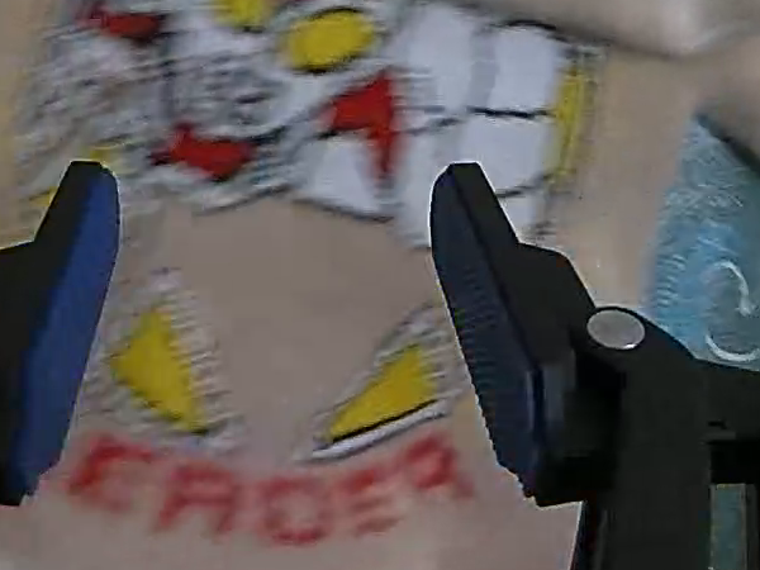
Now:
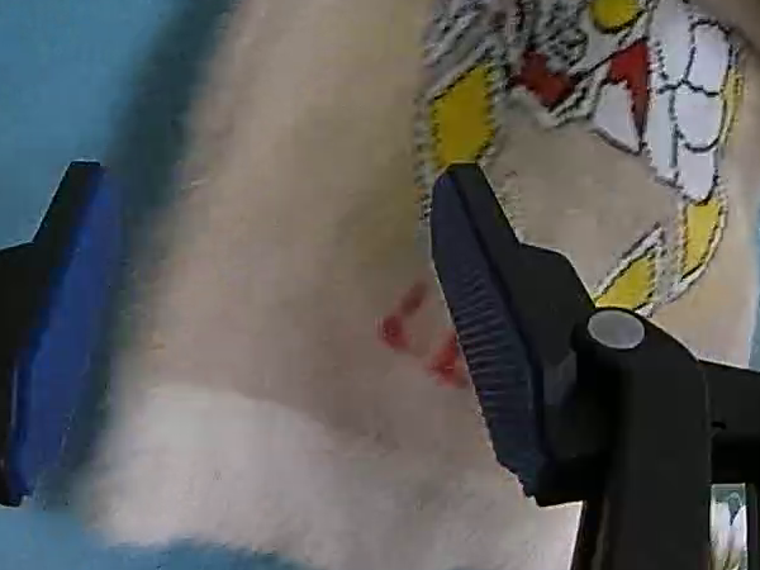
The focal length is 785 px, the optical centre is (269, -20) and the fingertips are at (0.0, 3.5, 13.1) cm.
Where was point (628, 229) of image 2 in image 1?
[377, 318]
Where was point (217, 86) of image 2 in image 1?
out of view
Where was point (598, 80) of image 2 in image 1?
[308, 136]
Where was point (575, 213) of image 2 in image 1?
[278, 310]
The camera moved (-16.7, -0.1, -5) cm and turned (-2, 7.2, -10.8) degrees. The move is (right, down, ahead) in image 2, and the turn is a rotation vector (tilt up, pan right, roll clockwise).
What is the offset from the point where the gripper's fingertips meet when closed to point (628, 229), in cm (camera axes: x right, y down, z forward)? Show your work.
Match in image 1: (377, 318)
Lens distortion: too large to triangulate
Estimated depth ≈ 29.6 cm
Right of the camera ≈ 15.2 cm
Down from the camera ≈ 10.6 cm
Offset = (right, down, depth) − fingertips = (15.2, 10.6, 29.6) − (0.0, 3.5, 13.1) = (15.2, 7.1, 16.5) cm
Between the fingers? no
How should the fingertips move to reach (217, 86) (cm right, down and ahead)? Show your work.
Match in image 1: out of view, so can't triangulate
Estimated depth ≈ 23.1 cm
Right of the camera = (x − centre x) × depth ÷ focal length = (217 − 269) × 23.1 ÷ 785 = -1.5 cm
Down from the camera = (y − centre y) × depth ÷ focal length = (86 − (-20)) × 23.1 ÷ 785 = 3.1 cm
Offset = (right, down, depth) − fingertips = (-1.5, 3.1, 23.1) − (0.0, 3.5, 13.1) = (-1.5, -0.4, 10.0) cm
Between the fingers? no
